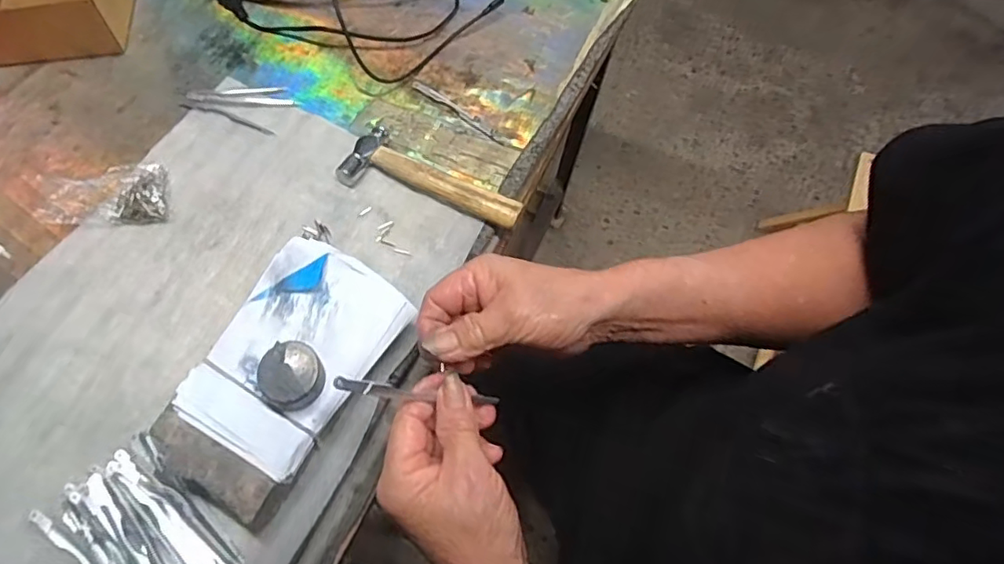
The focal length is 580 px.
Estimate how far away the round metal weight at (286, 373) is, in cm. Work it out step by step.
Edges: (288, 340), (288, 414)
True size ≈ 4.6 cm
Apparent size = 414 − 340 = 74 px
Distance = focal length × true size ÷ apparent size = 580 × 4.6 ÷ 74 = 36.1 cm
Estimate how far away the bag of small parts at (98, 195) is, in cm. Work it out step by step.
Edges: (43, 196), (170, 193)
True size ≈ 10.6 cm
Apparent size = √((170 − 43)² + (196 − 193)²) = 127 px
Distance = focal length × true size ÷ apparent size = 580 × 10.6 ÷ 127 = 48.4 cm
